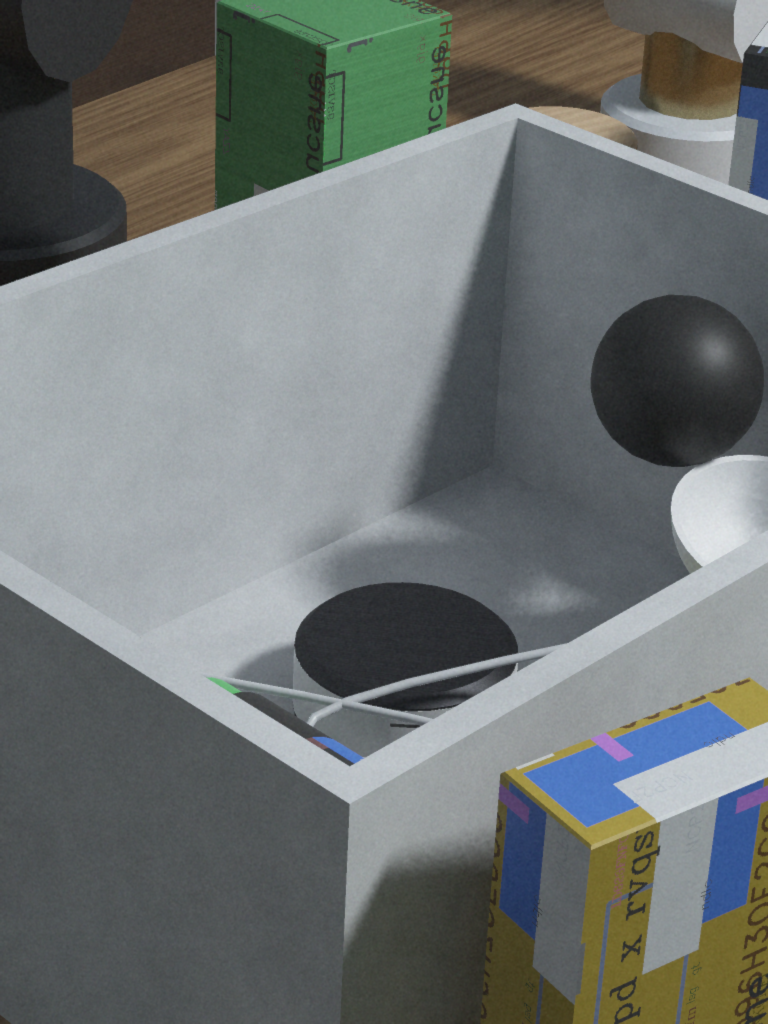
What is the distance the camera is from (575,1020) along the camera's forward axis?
2.212 ft

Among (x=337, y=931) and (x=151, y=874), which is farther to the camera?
(x=151, y=874)

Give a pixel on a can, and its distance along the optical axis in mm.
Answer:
(394,651), 964 mm

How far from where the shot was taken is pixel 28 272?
1.267m

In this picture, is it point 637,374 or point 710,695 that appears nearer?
point 710,695

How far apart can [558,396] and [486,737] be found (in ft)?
1.431

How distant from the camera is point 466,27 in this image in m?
1.668

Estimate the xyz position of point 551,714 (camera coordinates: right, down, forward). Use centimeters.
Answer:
(4.7, 5.7, 71.8)

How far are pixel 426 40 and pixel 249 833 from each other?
49.3cm

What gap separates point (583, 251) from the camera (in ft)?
3.534

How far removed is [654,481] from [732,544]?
3.95 inches

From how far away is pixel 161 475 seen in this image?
3.286ft

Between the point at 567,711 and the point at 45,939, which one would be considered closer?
the point at 567,711

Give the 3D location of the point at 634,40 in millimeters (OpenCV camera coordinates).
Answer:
(162, -304, 1660)

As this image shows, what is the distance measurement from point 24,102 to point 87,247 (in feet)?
0.257

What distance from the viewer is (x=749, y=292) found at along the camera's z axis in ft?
3.350

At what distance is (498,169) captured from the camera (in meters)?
1.082

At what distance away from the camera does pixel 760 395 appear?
3.228 ft
